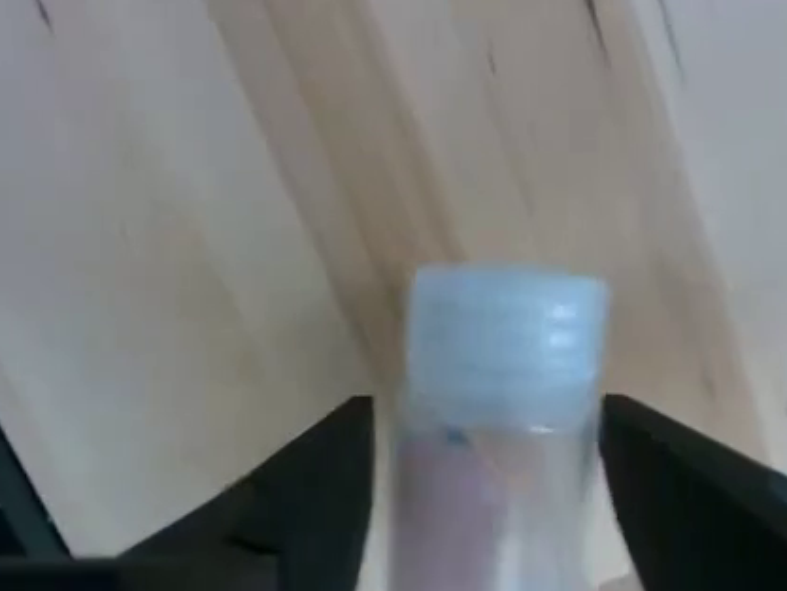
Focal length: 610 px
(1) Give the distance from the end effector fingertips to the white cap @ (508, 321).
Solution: 2.3 cm
